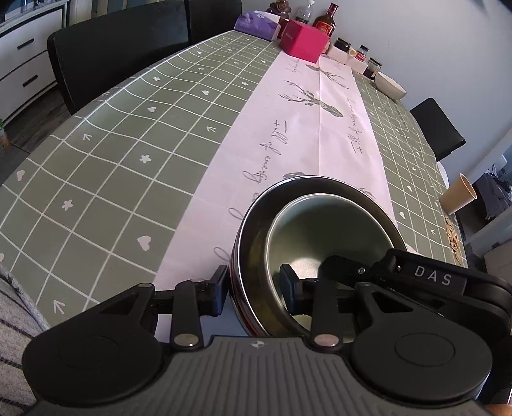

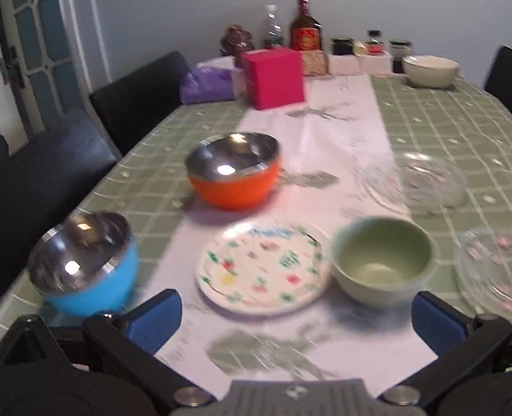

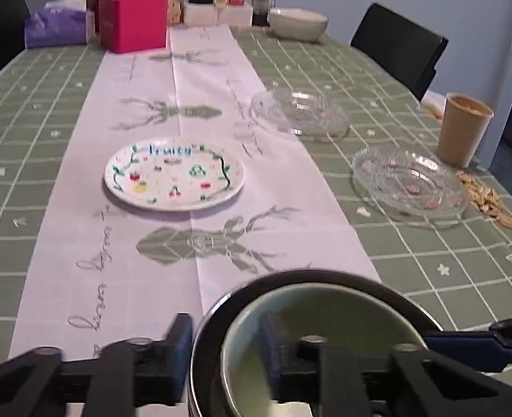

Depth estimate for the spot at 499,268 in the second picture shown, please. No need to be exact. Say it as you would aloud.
Thirty-one centimetres.
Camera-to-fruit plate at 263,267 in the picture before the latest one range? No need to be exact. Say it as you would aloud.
Thirty-seven centimetres.
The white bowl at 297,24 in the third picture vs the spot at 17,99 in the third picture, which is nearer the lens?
The spot at 17,99 in the third picture.
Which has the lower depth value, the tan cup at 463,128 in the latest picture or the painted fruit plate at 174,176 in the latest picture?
The painted fruit plate.
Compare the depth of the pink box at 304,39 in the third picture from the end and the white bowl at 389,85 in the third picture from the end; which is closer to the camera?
The pink box.
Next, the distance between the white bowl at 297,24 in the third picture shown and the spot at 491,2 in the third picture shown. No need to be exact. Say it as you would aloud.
Eighty-seven centimetres.
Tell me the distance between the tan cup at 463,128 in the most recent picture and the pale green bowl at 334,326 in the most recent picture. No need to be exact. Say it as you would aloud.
Forty-five centimetres.
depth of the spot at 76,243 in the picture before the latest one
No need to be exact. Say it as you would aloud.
Thirty-seven centimetres.
